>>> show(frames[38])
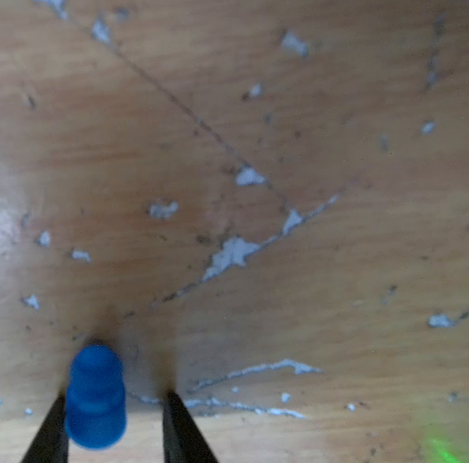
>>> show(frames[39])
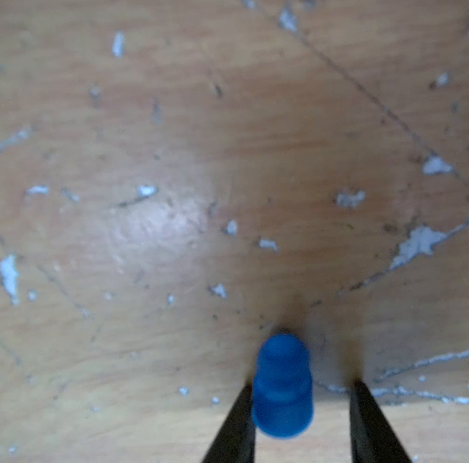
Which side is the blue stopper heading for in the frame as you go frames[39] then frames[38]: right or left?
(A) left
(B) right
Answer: A
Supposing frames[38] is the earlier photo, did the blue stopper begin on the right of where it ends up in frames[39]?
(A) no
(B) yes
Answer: A
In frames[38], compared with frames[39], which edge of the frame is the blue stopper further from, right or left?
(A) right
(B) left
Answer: A
